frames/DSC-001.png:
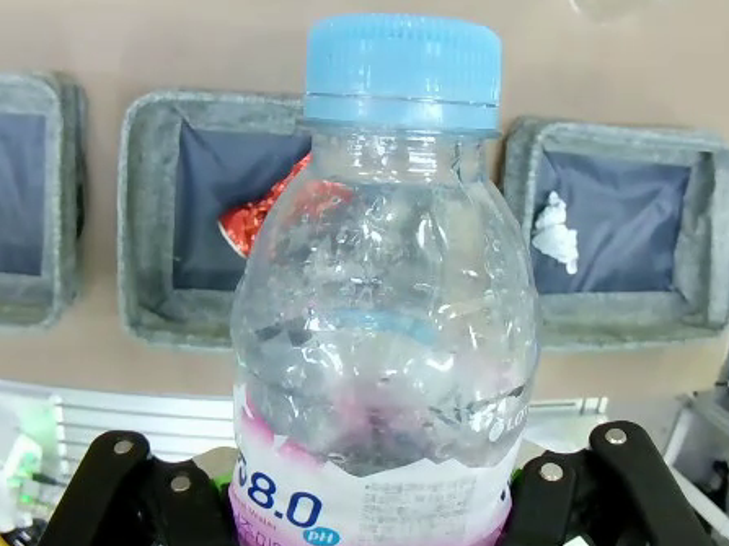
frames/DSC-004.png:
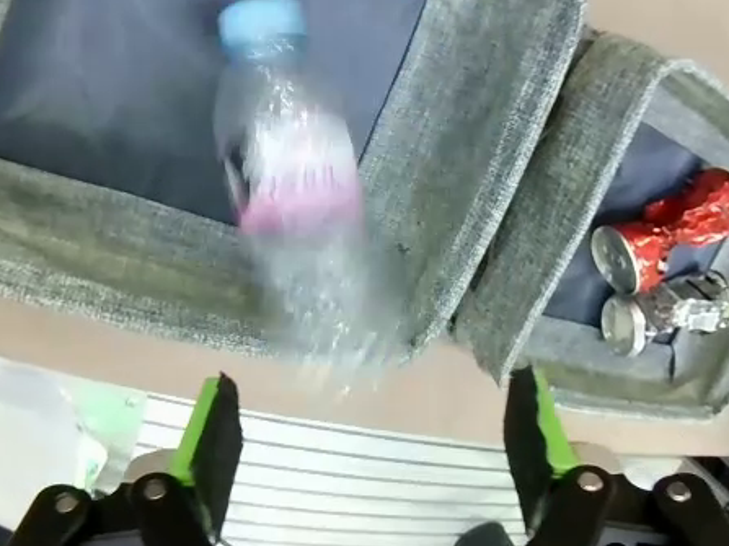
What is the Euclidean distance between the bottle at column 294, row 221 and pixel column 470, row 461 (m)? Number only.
0.523

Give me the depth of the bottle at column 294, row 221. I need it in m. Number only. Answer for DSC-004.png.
0.260

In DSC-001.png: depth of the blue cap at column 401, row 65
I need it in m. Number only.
0.086

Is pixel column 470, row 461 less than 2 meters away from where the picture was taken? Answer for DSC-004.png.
yes

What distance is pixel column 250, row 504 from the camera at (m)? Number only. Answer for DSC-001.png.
0.098

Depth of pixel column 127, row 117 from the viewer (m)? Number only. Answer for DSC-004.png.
0.275

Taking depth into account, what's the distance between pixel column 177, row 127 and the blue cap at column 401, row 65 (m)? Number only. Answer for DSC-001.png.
0.472

